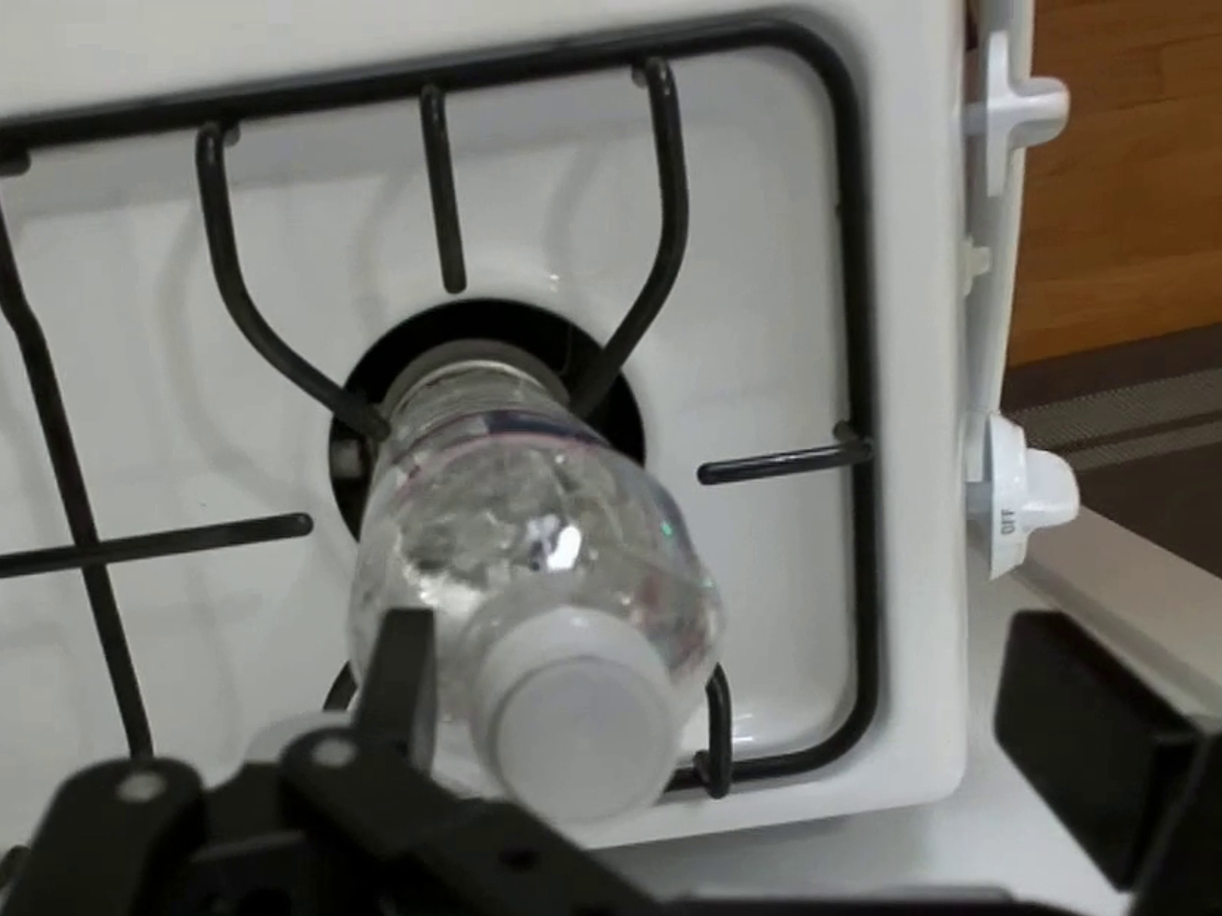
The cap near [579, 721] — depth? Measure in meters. 0.155m.
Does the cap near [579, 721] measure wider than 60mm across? No.
